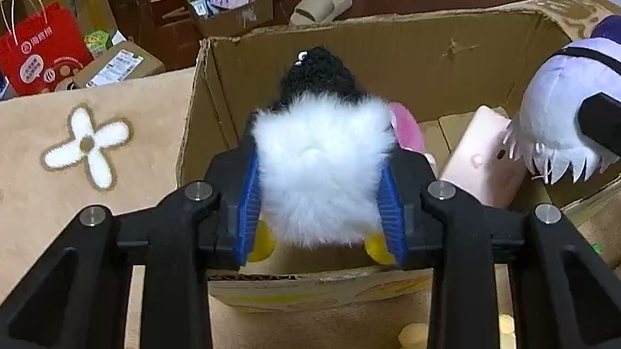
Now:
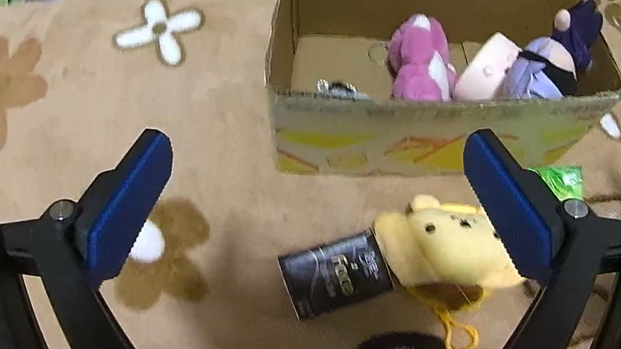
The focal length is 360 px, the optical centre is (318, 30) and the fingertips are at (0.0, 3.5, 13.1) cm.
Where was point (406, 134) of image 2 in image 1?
[376, 284]
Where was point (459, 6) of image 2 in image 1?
[427, 80]
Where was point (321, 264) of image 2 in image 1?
out of view
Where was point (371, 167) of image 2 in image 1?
[345, 302]
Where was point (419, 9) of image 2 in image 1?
[377, 96]
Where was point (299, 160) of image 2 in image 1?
[255, 308]
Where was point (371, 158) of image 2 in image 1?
[341, 299]
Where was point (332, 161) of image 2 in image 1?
[295, 306]
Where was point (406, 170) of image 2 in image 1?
[389, 298]
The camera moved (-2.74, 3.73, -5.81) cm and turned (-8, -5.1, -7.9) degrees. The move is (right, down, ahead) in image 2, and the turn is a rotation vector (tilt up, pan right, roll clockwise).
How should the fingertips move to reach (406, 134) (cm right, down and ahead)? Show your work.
In image 1: (376, 284)
Lens distortion: too large to triangulate
Depth by eye ≈ 20.2 cm
Right of the camera ≈ 5.2 cm
Down from the camera ≈ 6.1 cm
From the fingertips = (right, down, depth) − fingertips = (5.2, 6.1, 20.2) − (0.0, 3.5, 13.1) = (5.2, 2.6, 7.1) cm
Is that point where the fingertips would close? no
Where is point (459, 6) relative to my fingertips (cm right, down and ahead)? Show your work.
In image 1: (427, 80)
Lens distortion: too large to triangulate
Depth by eye ≈ 31.1 cm
Right of the camera ≈ 13.0 cm
Down from the camera ≈ -2.3 cm
From the fingertips = (right, down, depth) − fingertips = (13.0, -2.3, 31.1) − (0.0, 3.5, 13.1) = (13.0, -5.8, 18.0) cm
Is that point where the fingertips would close? no
